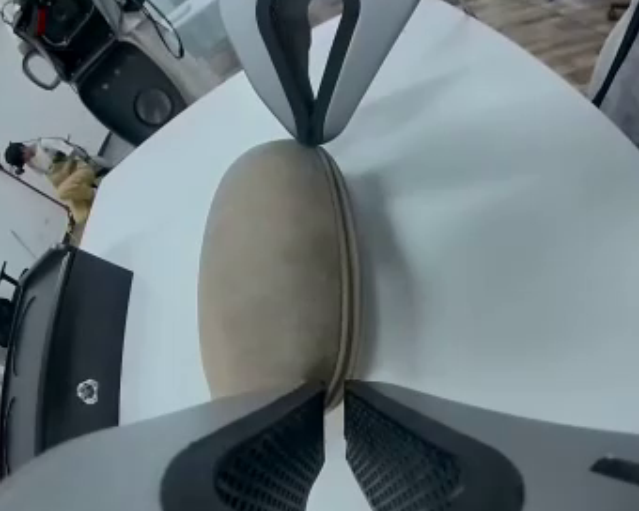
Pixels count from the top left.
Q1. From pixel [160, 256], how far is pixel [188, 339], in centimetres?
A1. 9.8

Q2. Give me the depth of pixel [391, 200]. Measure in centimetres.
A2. 16.7

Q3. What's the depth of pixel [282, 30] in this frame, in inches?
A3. 4.6

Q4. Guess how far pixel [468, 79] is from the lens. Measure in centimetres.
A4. 17.5

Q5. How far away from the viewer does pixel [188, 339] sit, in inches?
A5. 7.7

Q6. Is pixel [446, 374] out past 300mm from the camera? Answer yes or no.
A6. no

